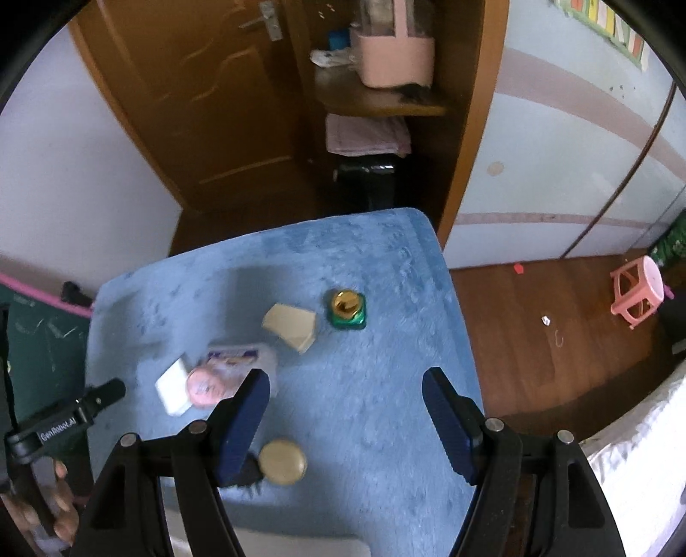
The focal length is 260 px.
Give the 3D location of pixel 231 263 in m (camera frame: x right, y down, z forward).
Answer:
(-0.167, -0.058, 0.355)

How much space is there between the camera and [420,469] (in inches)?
9.27

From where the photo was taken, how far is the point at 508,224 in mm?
758

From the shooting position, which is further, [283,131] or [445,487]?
[283,131]

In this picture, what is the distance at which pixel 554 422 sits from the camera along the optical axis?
0.75 meters

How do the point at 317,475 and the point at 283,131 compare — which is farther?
the point at 283,131

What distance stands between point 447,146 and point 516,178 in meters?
0.23

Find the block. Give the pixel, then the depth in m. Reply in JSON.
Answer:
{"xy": [292, 325], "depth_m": 0.287}

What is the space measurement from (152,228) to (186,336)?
1.08 meters

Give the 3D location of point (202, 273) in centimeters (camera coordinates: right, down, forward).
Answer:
(-21.8, -4.5, 35.5)

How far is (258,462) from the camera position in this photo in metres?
0.24

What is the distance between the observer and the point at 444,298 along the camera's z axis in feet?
0.99

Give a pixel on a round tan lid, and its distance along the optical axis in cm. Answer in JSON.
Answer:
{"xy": [283, 462], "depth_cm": 23.8}

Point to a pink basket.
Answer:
(395, 55)

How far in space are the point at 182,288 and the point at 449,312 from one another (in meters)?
0.38

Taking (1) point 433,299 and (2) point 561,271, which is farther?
(2) point 561,271

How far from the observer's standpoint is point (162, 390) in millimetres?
265

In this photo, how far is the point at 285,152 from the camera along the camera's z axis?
108.5 cm

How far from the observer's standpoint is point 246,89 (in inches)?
28.89

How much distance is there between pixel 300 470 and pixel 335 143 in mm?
833

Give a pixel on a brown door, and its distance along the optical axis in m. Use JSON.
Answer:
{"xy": [192, 107], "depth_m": 0.736}

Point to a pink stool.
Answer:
(639, 295)
